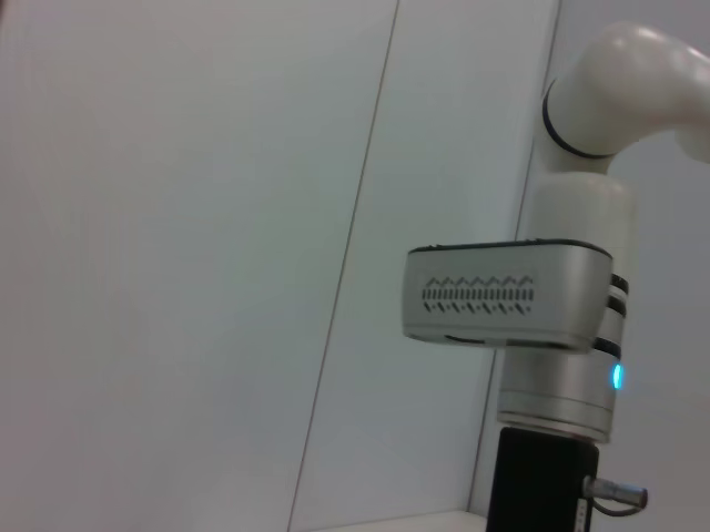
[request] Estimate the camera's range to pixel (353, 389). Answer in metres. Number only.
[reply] 0.758
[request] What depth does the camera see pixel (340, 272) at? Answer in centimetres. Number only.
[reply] 72.4
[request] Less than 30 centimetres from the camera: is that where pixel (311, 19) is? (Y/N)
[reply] N
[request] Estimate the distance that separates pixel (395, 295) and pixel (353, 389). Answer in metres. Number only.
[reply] 0.124
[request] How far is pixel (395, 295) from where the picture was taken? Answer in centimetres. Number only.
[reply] 80.2
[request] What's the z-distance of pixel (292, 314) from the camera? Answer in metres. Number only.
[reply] 0.672
